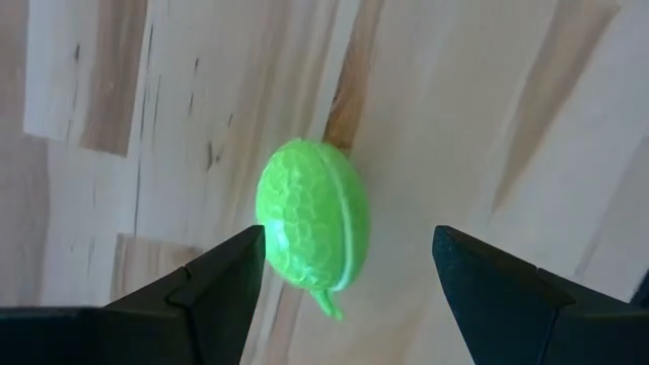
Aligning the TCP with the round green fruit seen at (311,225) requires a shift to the left.
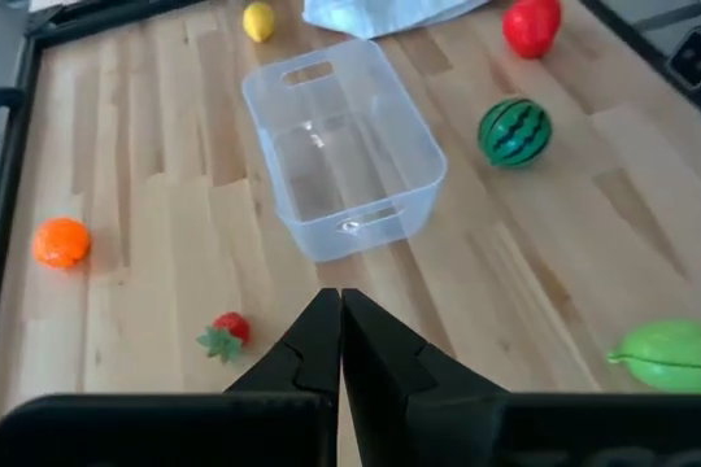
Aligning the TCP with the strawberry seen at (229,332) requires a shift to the left.
